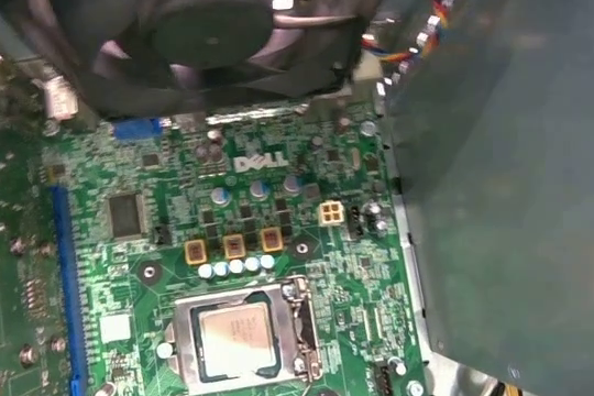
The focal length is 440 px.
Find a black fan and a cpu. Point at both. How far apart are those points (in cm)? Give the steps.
Black fan: pixel (205, 20), depth ≈ 11.5 cm
Cpu: pixel (237, 339), depth ≈ 20.5 cm
Offset in the image plane ≈ 10.6 cm
Depth offset = 20.5 - 11.5 = 9.0 cm
Total distance = sqrt(offset in the image plane^2 + depth offset^2) = sqrt(10.6^2 + 9.0^2) = 13.9 cm
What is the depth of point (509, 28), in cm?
12.4
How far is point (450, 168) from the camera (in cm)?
17.5
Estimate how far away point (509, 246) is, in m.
0.14
